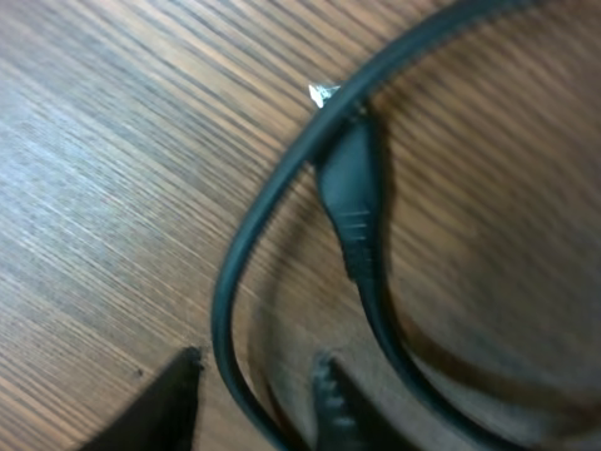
Query: Which of these two is further from the camera: the point at (x=253, y=87), the point at (x=284, y=415)?
Result: My answer is the point at (x=284, y=415).
Query: The point at (x=357, y=411) or the point at (x=277, y=140), farther from camera?
Result: The point at (x=277, y=140), it's more distant.
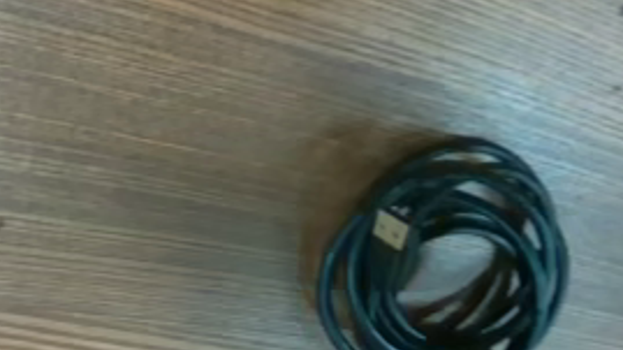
Query: The point at (x=272, y=140) or the point at (x=596, y=302), farther from camera?
Result: The point at (x=596, y=302), it's more distant.
